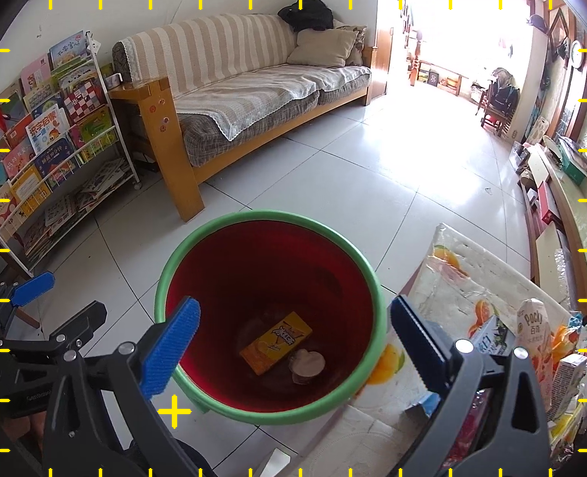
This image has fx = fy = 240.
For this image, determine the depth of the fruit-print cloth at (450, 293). roughly 10.0 in
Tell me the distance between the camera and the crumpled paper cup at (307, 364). roughly 13.1 in
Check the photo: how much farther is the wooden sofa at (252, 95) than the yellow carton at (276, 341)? roughly 19.5 in
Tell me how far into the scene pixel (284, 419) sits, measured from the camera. roughly 6.0 in
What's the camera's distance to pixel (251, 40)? roughly 45.5 in
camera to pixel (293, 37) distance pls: roughly 54.5 in
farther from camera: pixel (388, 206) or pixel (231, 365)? pixel (388, 206)
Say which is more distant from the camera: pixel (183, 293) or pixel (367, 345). pixel (183, 293)
